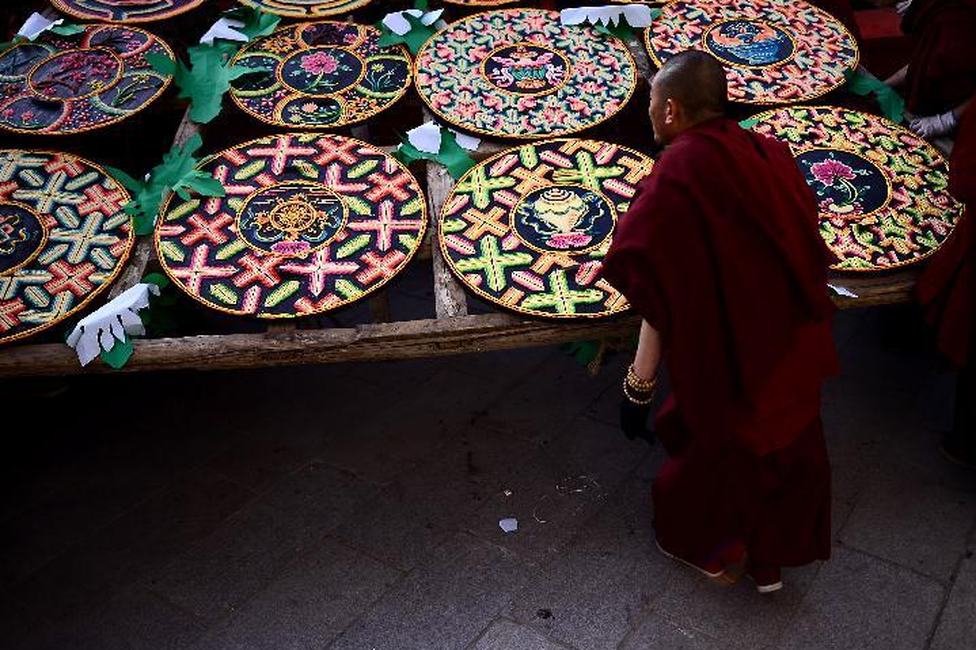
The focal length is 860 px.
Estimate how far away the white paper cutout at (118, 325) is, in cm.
275.2
